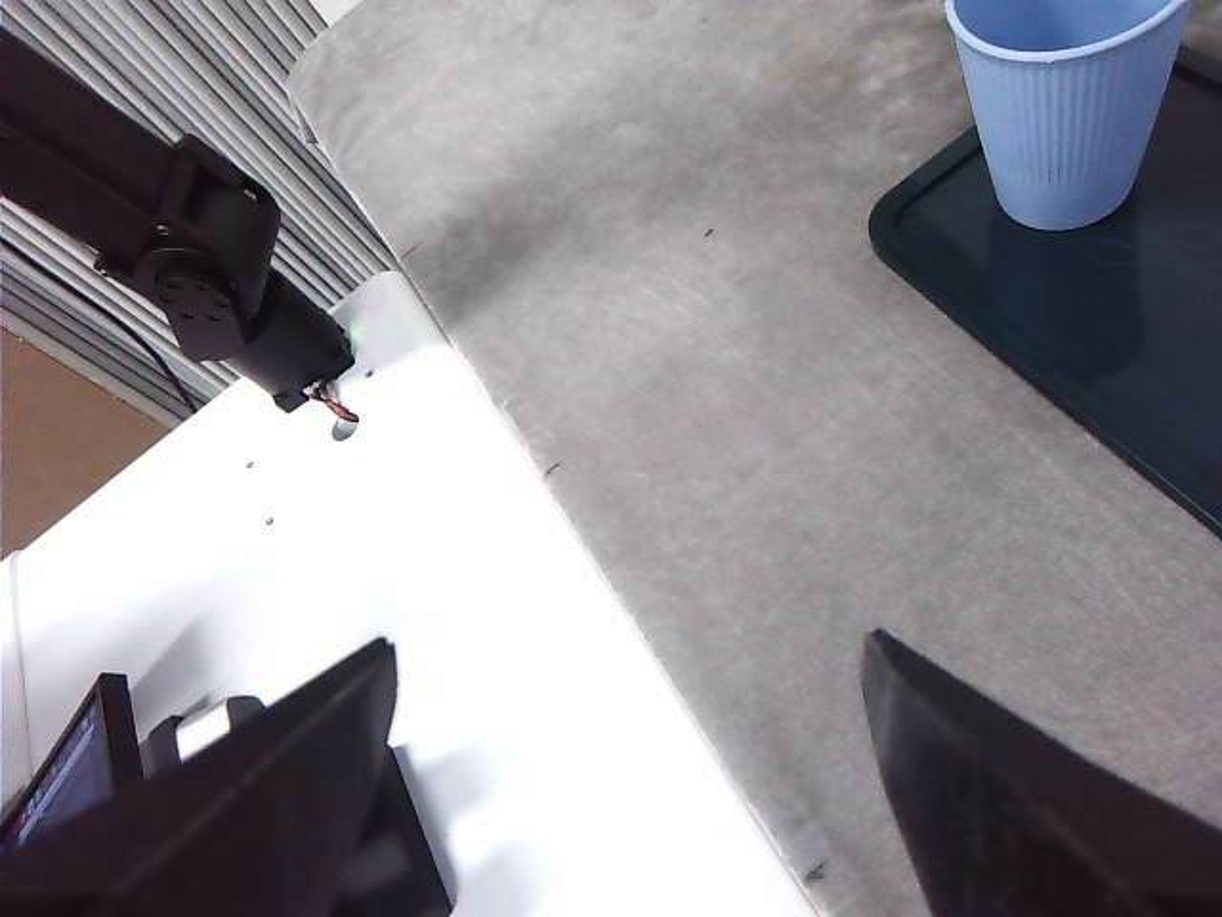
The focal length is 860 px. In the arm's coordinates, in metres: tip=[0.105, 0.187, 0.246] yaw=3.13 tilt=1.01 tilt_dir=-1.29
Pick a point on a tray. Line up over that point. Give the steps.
Tray: pixel (1100, 314)
Going straight down, the gripper lands at: (905, 874)
Offset right in the picture ≈ 0.115 m
Offset up in the picture ≈ 0.202 m
Picture right, in the arm's axes = (cos(yaw), sin(yaw)) = (cos(3.13), sin(3.13)) = (-1.000, 0.012)
Picture up, in the arm's axes = (-sin(yaw), cos(yaw)) = (-0.012, -1.000)
Move = offset right × picture right + offset up × picture up = 0.115 × (-1.000, 0.012) + 0.202 × (-0.012, -1.000) = (-0.117, -0.201) m
Goal = tip + move = (0.105, 0.187) + (-0.117, -0.201) = (-0.012, -0.014) m
Length of the move = √((-0.117)² + (-0.201)²) = 0.233 m
Lined up already (within 0.02 m)? 0.233 ≥ 0.02, so no
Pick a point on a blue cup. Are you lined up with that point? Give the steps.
Blue cup: pixel (1066, 75)
Going straight down, the gripper lands at: (905, 874)
Offset right in the picture ≈ 0.111 m
Offset up in the picture ≈ 0.230 m
Picture right, in the arm's axes = (cos(yaw), sin(yaw)) = (cos(3.13), sin(3.13)) = (-1.000, 0.012)
Picture up, in the arm's axes = (-sin(yaw), cos(yaw)) = (-0.012, -1.000)
Move = offset right × picture right + offset up × picture up = 0.111 × (-1.000, 0.012) + 0.230 × (-0.012, -1.000) = (-0.114, -0.229) m
Goal = tip + move = (0.105, 0.187) + (-0.114, -0.229) = (-0.009, -0.042) m
Length of the move = √((-0.114)² + (-0.229)²) = 0.256 m
Lined up (within 0.02 m)? 0.256 ≥ 0.02, so no
